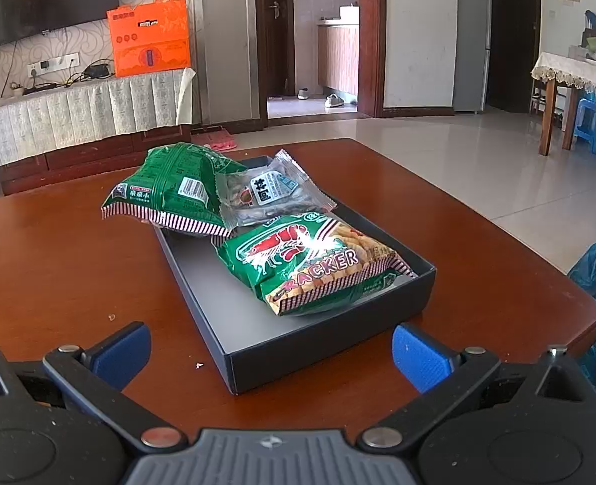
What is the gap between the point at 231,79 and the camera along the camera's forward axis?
89.78 inches

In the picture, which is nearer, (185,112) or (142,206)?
(142,206)

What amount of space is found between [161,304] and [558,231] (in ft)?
5.498

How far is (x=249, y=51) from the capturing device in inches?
87.63

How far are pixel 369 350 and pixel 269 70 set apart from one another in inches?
153.84

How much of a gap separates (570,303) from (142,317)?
1.281ft

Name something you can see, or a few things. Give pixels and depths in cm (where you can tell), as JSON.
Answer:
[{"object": "green bag", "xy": [174, 190], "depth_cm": 30.1}, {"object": "prawn cracker bag", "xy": [314, 263], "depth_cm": 24.8}, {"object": "wooden table", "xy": [24, 265], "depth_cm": 34.8}, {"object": "clear packet", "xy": [274, 190]}, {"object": "dark tray", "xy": [324, 350], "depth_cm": 24.3}]

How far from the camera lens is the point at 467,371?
0.284 feet

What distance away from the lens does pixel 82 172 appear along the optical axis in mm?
1822

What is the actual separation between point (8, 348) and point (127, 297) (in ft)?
0.414

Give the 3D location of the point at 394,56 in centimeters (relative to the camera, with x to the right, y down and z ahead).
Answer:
(80.5, -150.5, 270.3)

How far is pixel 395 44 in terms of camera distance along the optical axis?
2.651 meters

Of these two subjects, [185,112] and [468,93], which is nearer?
[185,112]

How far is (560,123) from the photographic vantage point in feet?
11.371

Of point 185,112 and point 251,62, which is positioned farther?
point 251,62

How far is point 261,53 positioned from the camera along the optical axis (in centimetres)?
227.5

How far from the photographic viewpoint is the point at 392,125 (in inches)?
106.69

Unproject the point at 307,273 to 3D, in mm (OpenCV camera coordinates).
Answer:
(6, 20, 241)
